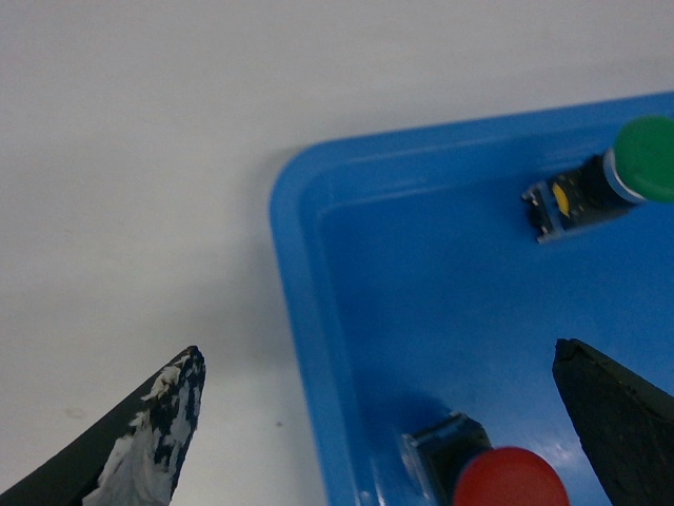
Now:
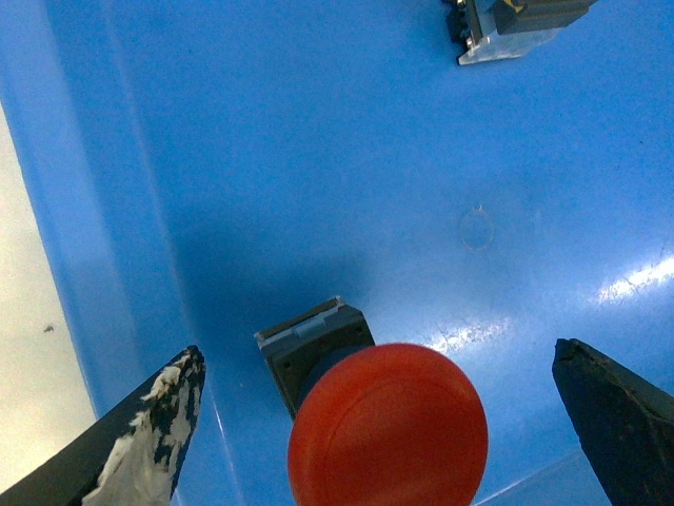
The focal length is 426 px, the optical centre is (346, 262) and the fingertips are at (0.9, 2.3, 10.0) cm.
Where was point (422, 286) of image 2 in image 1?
[521, 405]
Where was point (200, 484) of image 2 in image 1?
out of view
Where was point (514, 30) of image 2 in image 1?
[574, 225]
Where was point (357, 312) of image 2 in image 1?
[477, 423]
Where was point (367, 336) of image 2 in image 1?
[487, 440]
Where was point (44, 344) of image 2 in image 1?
[275, 434]
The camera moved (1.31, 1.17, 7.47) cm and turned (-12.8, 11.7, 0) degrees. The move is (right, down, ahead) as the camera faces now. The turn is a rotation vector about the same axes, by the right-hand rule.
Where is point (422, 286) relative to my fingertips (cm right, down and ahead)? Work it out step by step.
Same point in image 1: (521, 405)
Lens distortion: small, but the shift is too small to rely on once the turn is undone
Depth ≈ 15.2 cm
Right of the camera = (x - centre x) · depth / focal length = (422 - 346) · 15.2 / 426 = 2.7 cm
Down from the camera = (y - centre y) · depth / focal length = (286 - 262) · 15.2 / 426 = 0.9 cm
Offset = (right, down, depth) - fingertips = (2.7, 0.9, 15.2) - (0.9, 2.3, 10.0) = (1.8, -1.4, 5.2) cm
Would closing now pinch that exact spot? no
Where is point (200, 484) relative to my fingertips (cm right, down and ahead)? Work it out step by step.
Same point in image 1: out of view, so can't triangulate
Depth ≈ 12.1 cm
Right of the camera = (x - centre x) · depth / focal length = (200 - 346) · 12.1 / 426 = -4.1 cm
Down from the camera = (y - centre y) · depth / focal length = (484 - 262) · 12.1 / 426 = 6.3 cm
Offset = (right, down, depth) - fingertips = (-4.1, 6.3, 12.1) - (0.9, 2.3, 10.0) = (-5.0, 4.0, 2.1) cm
Would closing now pinch that exact spot? no
